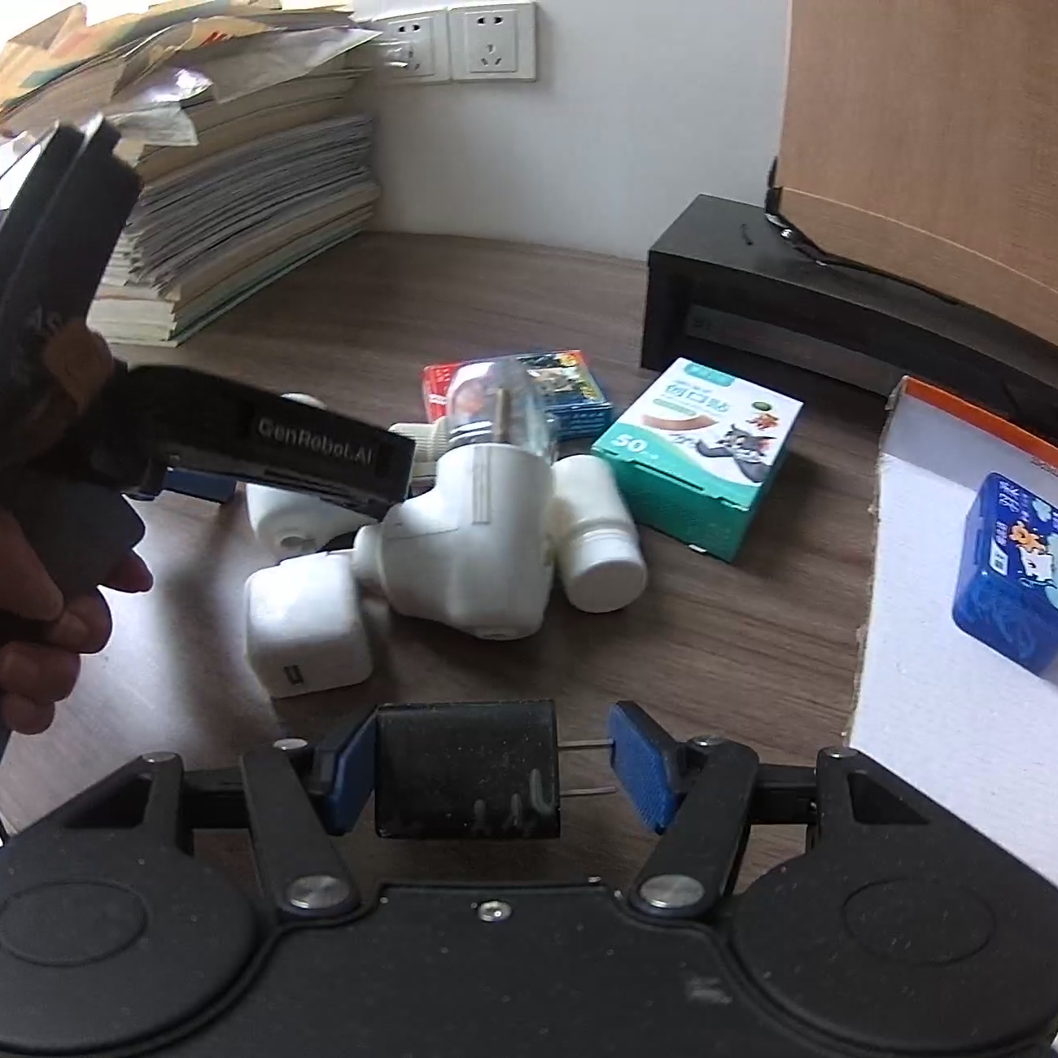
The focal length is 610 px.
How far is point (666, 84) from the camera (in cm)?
36.3
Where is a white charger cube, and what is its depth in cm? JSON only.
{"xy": [308, 623], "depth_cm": 18.9}
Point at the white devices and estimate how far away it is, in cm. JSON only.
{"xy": [471, 546], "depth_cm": 18.6}
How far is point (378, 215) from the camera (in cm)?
56.6
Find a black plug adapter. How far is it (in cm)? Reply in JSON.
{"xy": [467, 770], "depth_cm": 12.3}
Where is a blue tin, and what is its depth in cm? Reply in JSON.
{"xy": [1016, 583], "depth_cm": 17.7}
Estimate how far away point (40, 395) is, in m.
0.101
